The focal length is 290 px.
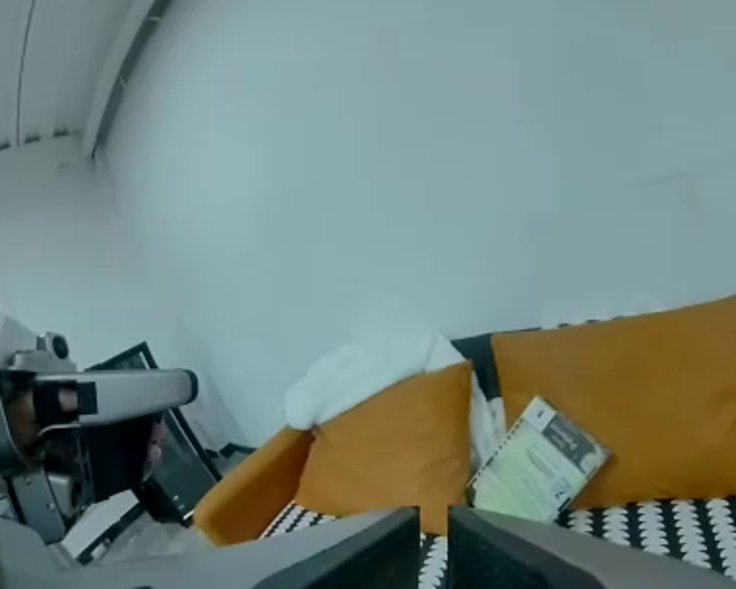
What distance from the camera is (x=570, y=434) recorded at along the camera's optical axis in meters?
0.360

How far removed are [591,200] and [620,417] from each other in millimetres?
452

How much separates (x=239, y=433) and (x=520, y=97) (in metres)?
2.217

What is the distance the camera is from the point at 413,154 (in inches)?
28.80

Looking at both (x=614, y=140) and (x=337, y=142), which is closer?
(x=614, y=140)

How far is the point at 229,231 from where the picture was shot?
1.246 metres

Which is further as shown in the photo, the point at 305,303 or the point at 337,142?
the point at 305,303

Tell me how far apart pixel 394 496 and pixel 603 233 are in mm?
719

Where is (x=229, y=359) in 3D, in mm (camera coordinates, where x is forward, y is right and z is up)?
(1562, -769, -326)

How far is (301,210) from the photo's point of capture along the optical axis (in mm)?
986

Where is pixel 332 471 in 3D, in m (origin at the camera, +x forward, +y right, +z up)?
(0.635, -0.103, -0.423)

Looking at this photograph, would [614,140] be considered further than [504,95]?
No

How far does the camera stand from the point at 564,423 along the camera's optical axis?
379mm

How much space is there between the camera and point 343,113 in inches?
32.15

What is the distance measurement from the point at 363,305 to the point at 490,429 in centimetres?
53.3

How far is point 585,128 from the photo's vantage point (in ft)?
1.616

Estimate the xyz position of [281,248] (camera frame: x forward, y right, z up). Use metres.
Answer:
(1.085, -0.309, 0.167)

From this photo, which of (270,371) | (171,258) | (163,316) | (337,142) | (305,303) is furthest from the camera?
(163,316)

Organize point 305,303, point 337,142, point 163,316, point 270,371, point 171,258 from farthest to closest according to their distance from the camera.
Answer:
point 163,316
point 171,258
point 270,371
point 305,303
point 337,142

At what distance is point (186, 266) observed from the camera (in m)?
1.563

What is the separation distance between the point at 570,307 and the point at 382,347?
50.3 centimetres

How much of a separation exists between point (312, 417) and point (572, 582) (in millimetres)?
834

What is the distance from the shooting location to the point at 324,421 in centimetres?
76.8
